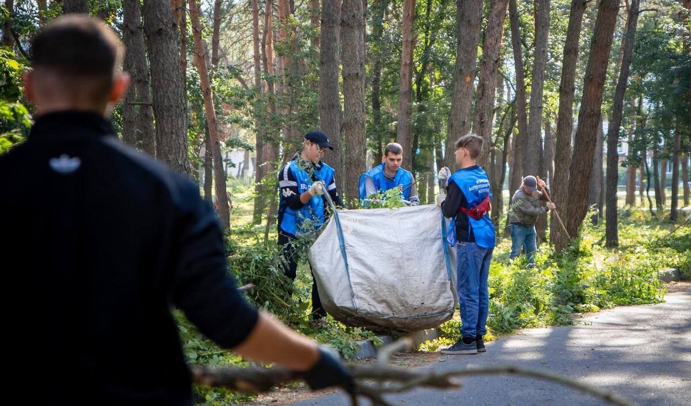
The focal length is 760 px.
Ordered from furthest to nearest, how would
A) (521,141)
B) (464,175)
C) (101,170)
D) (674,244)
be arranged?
(521,141), (674,244), (464,175), (101,170)

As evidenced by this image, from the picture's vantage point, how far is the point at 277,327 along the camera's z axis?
6.30ft

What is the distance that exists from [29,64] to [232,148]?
844 inches

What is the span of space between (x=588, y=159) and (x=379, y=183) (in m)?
7.62

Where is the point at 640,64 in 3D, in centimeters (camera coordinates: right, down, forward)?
(1278, -601, 3281)

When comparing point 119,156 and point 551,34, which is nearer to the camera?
point 119,156

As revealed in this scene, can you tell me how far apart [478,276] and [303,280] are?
335 centimetres

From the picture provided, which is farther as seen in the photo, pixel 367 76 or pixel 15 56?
pixel 367 76

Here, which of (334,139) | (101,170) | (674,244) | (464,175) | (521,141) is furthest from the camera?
(521,141)

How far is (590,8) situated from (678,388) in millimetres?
37853

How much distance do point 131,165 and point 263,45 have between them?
36.1m

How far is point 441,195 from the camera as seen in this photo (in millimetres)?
8547

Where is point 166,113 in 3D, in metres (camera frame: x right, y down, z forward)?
(-2.26, -1.12, 9.54)

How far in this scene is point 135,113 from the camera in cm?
1666

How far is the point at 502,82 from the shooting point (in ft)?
142

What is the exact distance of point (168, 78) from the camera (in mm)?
9453

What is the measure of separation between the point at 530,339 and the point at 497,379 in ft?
7.50

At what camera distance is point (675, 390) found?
6590 mm

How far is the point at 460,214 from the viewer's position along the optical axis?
802 centimetres

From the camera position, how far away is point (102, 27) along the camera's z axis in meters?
1.90

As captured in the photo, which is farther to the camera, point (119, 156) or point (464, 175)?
point (464, 175)

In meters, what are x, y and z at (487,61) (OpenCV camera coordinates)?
(2.63, -2.62, 14.04)

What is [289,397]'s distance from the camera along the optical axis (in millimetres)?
6473
